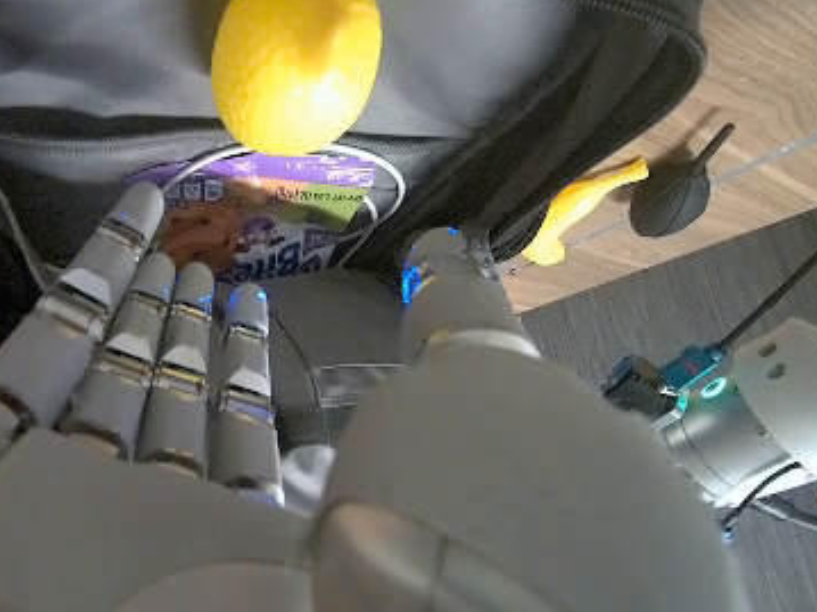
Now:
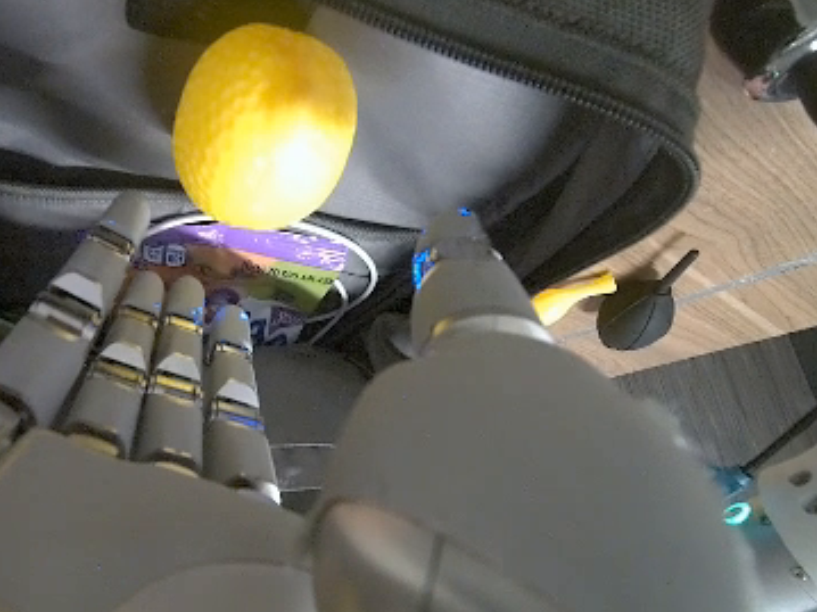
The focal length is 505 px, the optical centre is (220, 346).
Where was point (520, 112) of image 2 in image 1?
[536, 12]
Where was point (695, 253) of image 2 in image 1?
[730, 127]
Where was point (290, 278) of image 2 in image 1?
[321, 199]
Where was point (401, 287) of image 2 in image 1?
[431, 197]
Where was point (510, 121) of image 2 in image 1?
[528, 22]
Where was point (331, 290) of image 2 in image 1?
[360, 206]
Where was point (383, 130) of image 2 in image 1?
[407, 45]
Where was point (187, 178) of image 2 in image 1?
[229, 115]
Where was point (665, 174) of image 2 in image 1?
[675, 60]
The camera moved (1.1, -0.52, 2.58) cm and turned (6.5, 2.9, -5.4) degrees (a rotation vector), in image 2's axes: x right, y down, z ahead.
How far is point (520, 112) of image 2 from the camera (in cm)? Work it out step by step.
Match in image 1: (536, 12)
Lens distortion: small, but non-square pixels can throw off triangulation
Estimated depth ≈ 17.6 cm
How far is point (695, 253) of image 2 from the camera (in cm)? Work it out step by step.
Match in image 1: (730, 127)
Lens distortion: small, but non-square pixels can throw off triangulation
Estimated depth ≈ 40.8 cm
